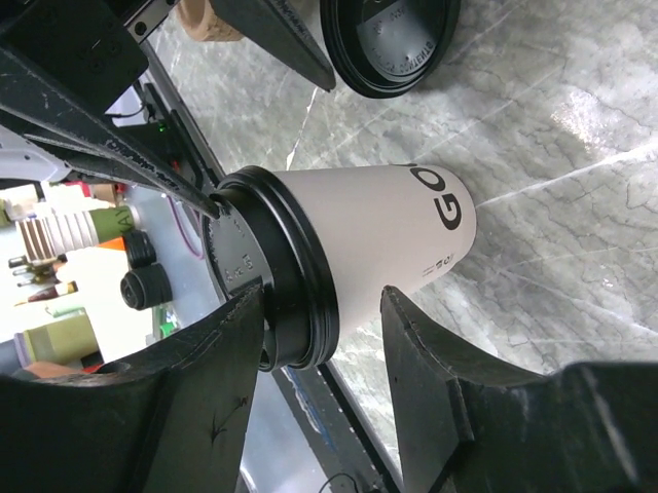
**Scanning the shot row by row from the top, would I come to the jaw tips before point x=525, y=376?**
yes

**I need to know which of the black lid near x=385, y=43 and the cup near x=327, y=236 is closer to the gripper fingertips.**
the cup

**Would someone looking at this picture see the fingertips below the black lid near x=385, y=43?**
yes

